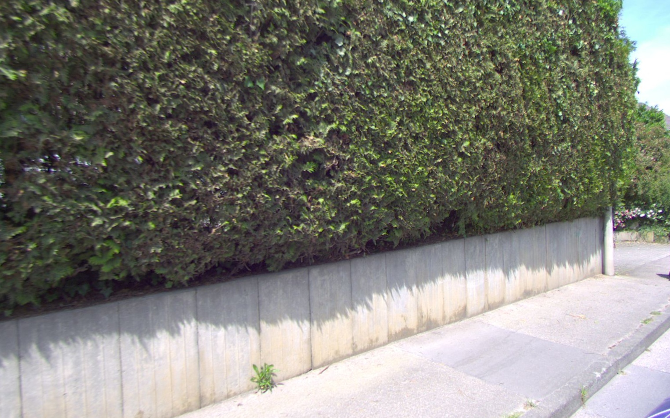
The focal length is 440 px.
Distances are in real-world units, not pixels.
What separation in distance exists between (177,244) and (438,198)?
9.15 feet

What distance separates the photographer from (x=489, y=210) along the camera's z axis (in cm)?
532

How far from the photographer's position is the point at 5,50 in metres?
1.85

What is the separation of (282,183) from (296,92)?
61cm

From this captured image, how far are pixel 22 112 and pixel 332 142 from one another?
1.97 metres

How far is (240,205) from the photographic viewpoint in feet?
9.09

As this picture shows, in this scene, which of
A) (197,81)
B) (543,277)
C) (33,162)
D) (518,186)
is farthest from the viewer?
(543,277)

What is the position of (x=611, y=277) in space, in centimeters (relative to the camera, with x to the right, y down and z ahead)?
(509, 122, 844)

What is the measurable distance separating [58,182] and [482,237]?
15.4ft

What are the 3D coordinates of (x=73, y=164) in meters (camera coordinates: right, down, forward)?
(-1.31, -0.22, 2.10)

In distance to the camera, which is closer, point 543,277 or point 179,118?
point 179,118

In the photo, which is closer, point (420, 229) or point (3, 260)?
point (3, 260)

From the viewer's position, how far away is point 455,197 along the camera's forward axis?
4683 millimetres

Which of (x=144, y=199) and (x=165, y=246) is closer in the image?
(x=144, y=199)

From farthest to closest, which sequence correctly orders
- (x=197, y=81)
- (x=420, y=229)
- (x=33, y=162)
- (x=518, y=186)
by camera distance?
(x=518, y=186) > (x=420, y=229) > (x=197, y=81) > (x=33, y=162)

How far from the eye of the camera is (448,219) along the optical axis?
5545 millimetres

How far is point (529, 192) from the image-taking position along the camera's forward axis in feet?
19.6

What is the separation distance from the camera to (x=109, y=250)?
2.31 metres

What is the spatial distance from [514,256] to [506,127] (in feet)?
6.20

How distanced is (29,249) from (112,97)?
84 cm

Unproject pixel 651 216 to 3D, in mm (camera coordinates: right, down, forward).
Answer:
(12859, 295, 18757)

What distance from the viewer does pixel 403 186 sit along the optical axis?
3.98 metres

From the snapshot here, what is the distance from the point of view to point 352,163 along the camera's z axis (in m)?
3.47
